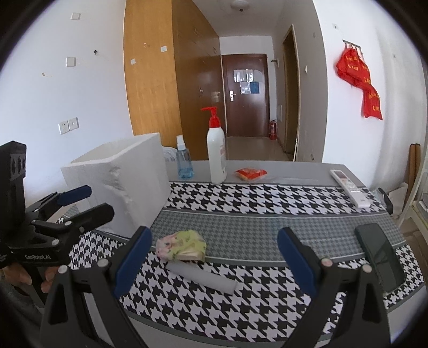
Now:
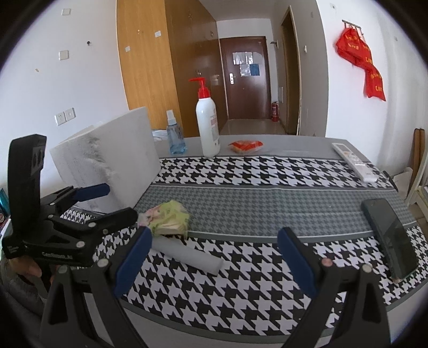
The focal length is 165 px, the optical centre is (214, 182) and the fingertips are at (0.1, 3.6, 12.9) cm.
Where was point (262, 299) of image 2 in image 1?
[271, 313]
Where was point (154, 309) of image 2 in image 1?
[178, 325]
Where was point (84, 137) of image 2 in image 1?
[104, 165]
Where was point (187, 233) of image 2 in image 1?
[204, 259]
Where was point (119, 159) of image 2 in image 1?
[135, 186]
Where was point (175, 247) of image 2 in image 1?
[193, 271]
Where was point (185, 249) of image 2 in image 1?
[202, 273]
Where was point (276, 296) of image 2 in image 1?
[282, 310]
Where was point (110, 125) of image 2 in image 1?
[128, 153]
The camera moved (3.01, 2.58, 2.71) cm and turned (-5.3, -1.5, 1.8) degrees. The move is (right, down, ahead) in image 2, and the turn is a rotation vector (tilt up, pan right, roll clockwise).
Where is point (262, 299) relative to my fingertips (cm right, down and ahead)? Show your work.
Same point in image 1: (271, 313)
Lens distortion: too large to triangulate
Depth by eye ≈ 13.1 cm
Right of the camera ≈ 4.9 cm
Down from the camera ≈ 12.0 cm
From the fingertips = (right, down, depth) - fingertips = (4.9, 12.0, 13.1) - (0.1, 3.6, 12.9) = (4.8, 8.4, 0.2) cm
If I closed now, would that point be between the fingertips? no
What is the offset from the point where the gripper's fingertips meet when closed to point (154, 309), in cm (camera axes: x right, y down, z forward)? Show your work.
Same point in image 1: (178, 325)
Lens distortion: too large to triangulate
Depth by eye ≈ 13.0 cm
Right of the camera ≈ -6.6 cm
Down from the camera ≈ 13.9 cm
From the fingertips = (right, down, depth) - fingertips = (-6.6, 13.9, 13.0) - (0.1, 3.6, 12.9) = (-6.7, 10.3, 0.1) cm
If I closed now, would that point be between the fingertips? no
